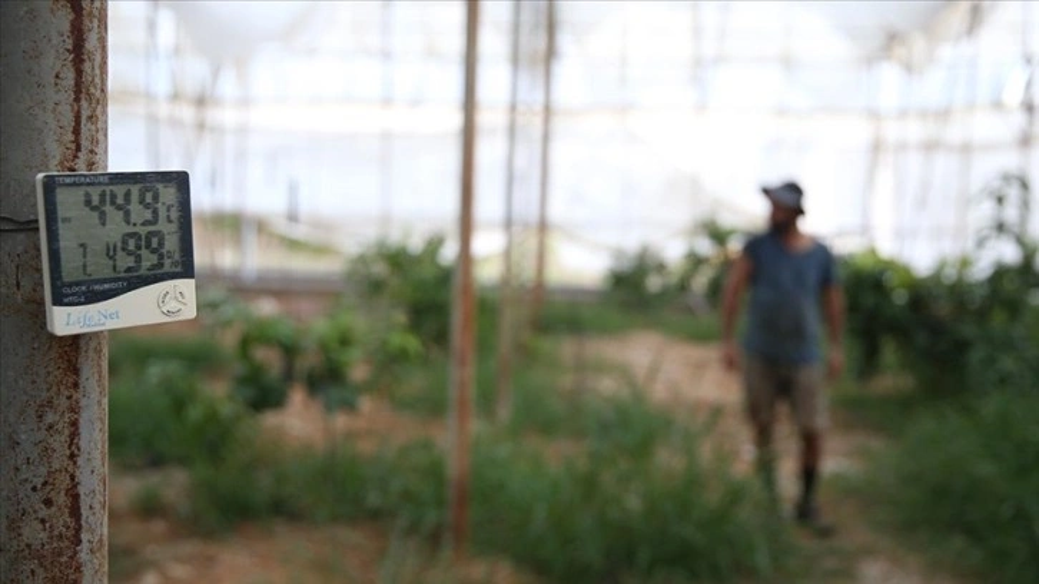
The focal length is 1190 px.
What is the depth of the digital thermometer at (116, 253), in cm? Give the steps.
Edges: (116, 172), (116, 329)
Actual span ≈ 18.3 cm
Apparent span = 329 - 172 = 157 px
Distance = focal length * actual span / apparent span = 1190 * 18.3 / 157 = 138.7 cm
